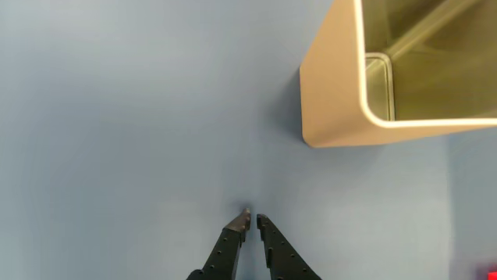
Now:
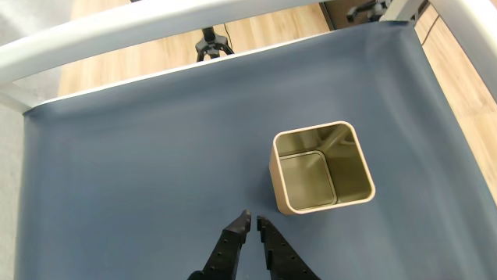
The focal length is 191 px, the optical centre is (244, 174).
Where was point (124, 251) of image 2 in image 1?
[70, 148]
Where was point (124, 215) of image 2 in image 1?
[69, 96]
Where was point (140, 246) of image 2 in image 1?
[92, 144]
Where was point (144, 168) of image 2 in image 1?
[100, 24]
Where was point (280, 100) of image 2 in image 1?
out of view
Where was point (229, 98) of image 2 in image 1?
out of view
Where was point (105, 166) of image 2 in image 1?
[41, 17]
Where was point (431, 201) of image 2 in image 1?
out of view
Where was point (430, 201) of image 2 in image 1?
out of view
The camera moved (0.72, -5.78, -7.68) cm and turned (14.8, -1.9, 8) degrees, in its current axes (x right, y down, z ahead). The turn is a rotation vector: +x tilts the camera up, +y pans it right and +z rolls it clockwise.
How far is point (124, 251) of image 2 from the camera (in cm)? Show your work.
In image 1: (70, 148)
Lens distortion: small
With the camera's turn undone = (70, 148) rotated by (-14.8, 1.9, -8) degrees = (80, 221)
Disparity in x = 80 − 124 = -44 px
Pixels from centre = 80 − 244 = -164 px
Depth = (focal length × move right − pixels from centre × move ahead) ÷ disparity = (191 × 0.72 − (-164) × (-7.68)) ÷ (-44) = (137.52 − 1259.52) ÷ (-44) = -1122 ÷ (-44) = 25.5 cm
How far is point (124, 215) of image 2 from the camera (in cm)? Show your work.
In image 1: (69, 96)
Lens distortion: small
With the camera's turn undone = (69, 96) rotated by (-14.8, 1.9, -8) degrees = (84, 172)
Disparity in y = 172 − 215 = -43 px
Pixels from centre = 172 − 174 = -2 px
Depth = (focal length × move down − pixels from centre × move ahead) ÷ disparity = (191 × (-5.78) − (-2) × (-7.68)) ÷ (-43) = (-1103.98 − 15.36) ÷ (-43) = -1119.34 ÷ (-43) = 26.0 cm
